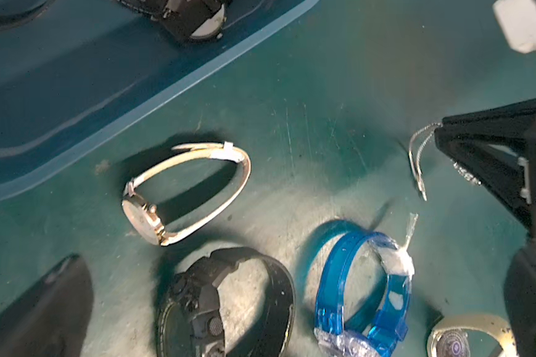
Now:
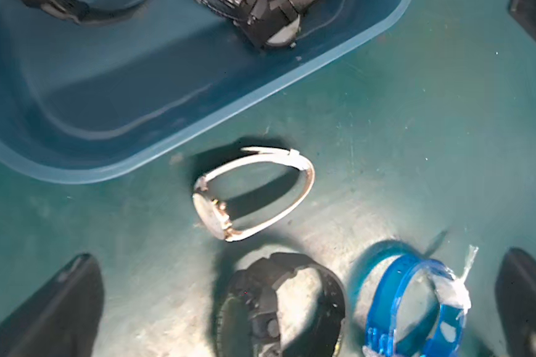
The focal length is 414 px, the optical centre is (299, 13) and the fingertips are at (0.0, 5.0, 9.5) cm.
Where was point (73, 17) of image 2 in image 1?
out of view
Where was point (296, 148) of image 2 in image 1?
[231, 140]
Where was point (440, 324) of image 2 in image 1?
[388, 294]
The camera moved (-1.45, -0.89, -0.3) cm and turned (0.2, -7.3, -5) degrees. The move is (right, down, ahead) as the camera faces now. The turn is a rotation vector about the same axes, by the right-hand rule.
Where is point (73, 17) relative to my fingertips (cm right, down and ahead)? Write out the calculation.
In image 1: out of view, so can't triangulate
Depth by eye ~ 22.0 cm
Right of the camera = (x - centre x) * depth / focal length = (73 - 299) * 22.0 / 414 = -12.0 cm
Down from the camera = (y - centre y) * depth / focal length = (17 - 13) * 22.0 / 414 = 0.2 cm
Offset = (right, down, depth) - fingertips = (-12.0, 0.2, 22.0) - (0.0, 5.0, 9.5) = (-12.0, -4.8, 12.5) cm
Between the fingers? no
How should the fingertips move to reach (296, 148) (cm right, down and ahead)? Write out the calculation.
In image 1: (231, 140)
Lens distortion: small
Without the rotation = (231, 140) rotated by (-0.2, 7.3, 5) degrees = (274, 136)
Shift in x = 274 - 296 = -22 px
Pixels from centre = 274 - 299 = -25 px
Depth = (focal length * move right - pixels from centre * move ahead) / shift = (414 * (-1.45) - (-25) * (-0.3)) / (-22) = (-600.3 - 7.5) / (-22) = -607.8 / (-22) = 27.6 cm
Right of the camera ~ -0.2 cm
Down from the camera ~ 8.4 cm
Offset = (right, down, depth) - fingertips = (-0.2, 8.4, 27.6) - (0.0, 5.0, 9.5) = (-0.2, 3.4, 18.1) cm
Between the fingers? no
